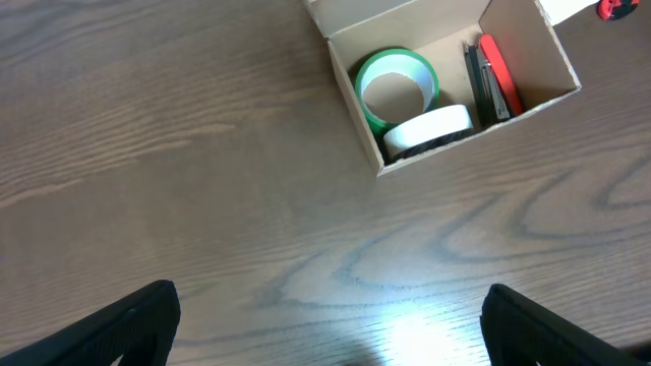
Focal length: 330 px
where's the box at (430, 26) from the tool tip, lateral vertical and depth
11.6 centimeters right, 6.8 centimeters up and 33.8 centimeters forward
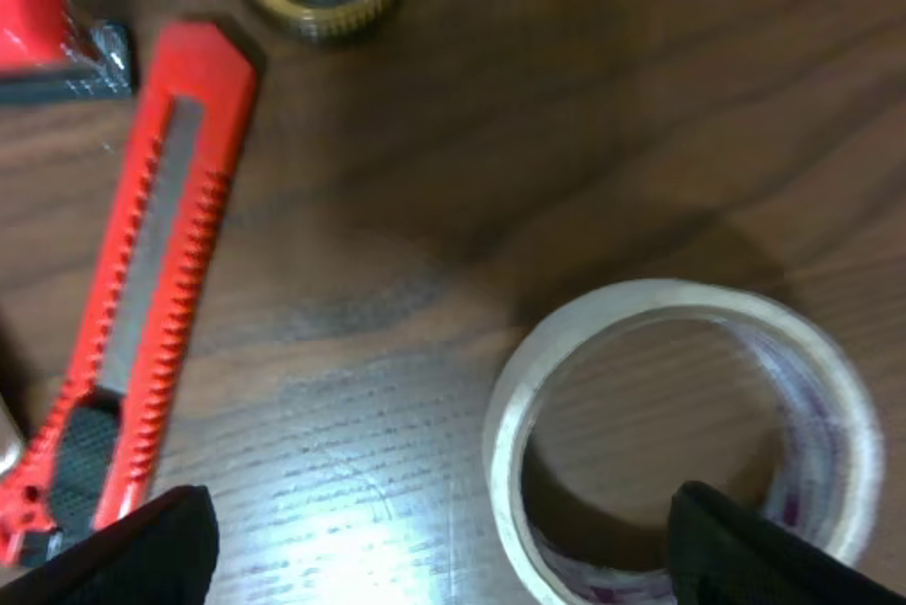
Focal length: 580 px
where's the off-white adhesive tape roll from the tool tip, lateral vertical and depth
4.5 centimeters right, 5.7 centimeters down and 3.1 centimeters forward
